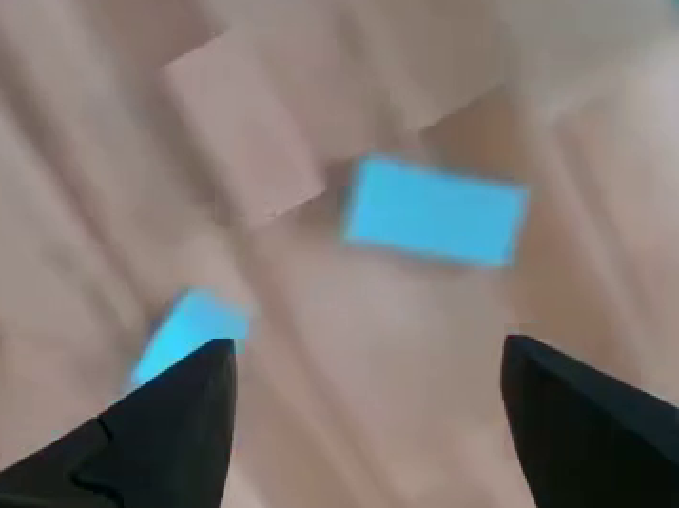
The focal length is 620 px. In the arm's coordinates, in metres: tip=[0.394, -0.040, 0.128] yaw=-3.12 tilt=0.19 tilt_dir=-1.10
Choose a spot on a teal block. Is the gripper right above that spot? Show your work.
Teal block: pixel (430, 214)
Where the gripper would land: (374, 244)
Error right in the image: about 0.020 m
Error up in the image: about 0.012 m
Image right, in the arm's axes = (cos(yaw), sin(yaw)) = (cos(-3.12), sin(-3.12)) = (-1.000, -0.022)
Image up, in the arm's axes = (-sin(yaw), cos(yaw)) = (0.022, -1.000)
Move = error right * image right + error up * image up = 0.020 * (-1.000, -0.022) + 0.012 * (0.022, -1.000) = (-0.020, -0.012) m
Target = tip + move = (0.394, -0.040) + (-0.020, -0.012) = (0.374, -0.052) m
Distance to move = sqrt((-0.020)^2 + (-0.012)^2) = 0.023 m
Lined up (within 0.02 m)? 0.023 >= 0.02, so no
